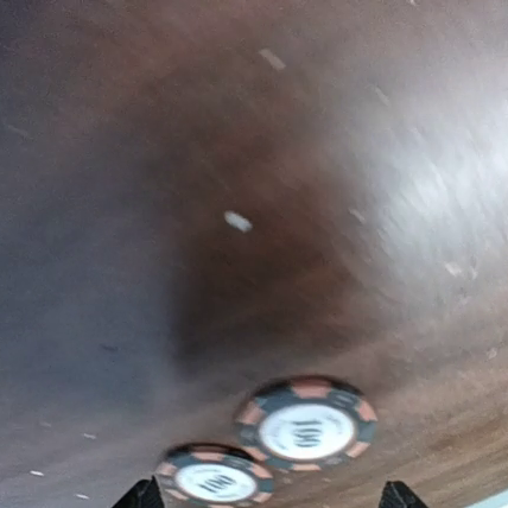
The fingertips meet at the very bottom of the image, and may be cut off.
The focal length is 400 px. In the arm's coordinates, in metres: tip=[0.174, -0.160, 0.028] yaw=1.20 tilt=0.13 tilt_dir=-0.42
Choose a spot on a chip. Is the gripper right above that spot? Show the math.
Chip: pixel (304, 424)
Spot straight below the gripper: (270, 433)
Offset right in the picture ≈ 0.010 m
Offset up in the picture ≈ 0.004 m
Picture right, in the arm's axes = (cos(yaw), sin(yaw)) = (cos(1.20), sin(1.20)) = (0.362, 0.932)
Picture up, in the arm's axes = (-sin(yaw), cos(yaw)) = (-0.932, 0.362)
Move = offset right × picture right + offset up × picture up = 0.010 × (0.362, 0.932) + 0.004 × (-0.932, 0.362) = (0.000, 0.011) m
Goal = tip + move = (0.174, -0.160) + (0.000, 0.011) = (0.174, -0.149) m
Distance to move = √(0.000² + 0.011²) = 0.011 m
Lined up (within 0.02 m)? 0.011 < 0.02, so yes
